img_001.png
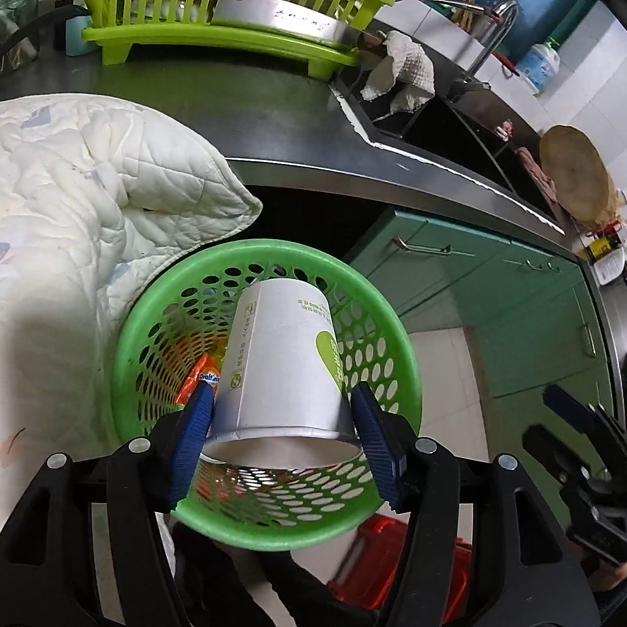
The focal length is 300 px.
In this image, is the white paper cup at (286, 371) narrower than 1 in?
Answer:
No
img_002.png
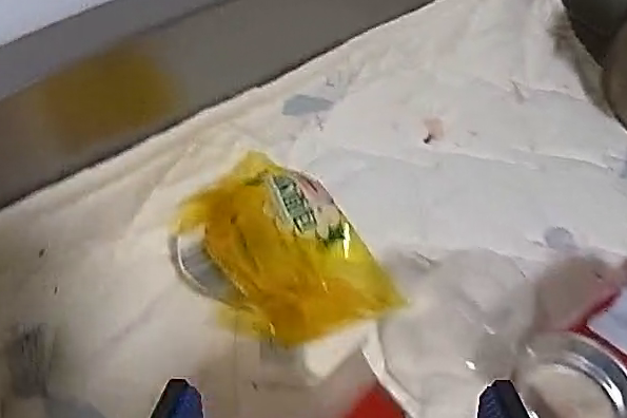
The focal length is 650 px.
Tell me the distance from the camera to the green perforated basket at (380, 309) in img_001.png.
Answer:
Around 11.2 in
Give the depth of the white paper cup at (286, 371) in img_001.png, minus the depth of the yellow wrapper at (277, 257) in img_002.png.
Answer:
-5.4 in
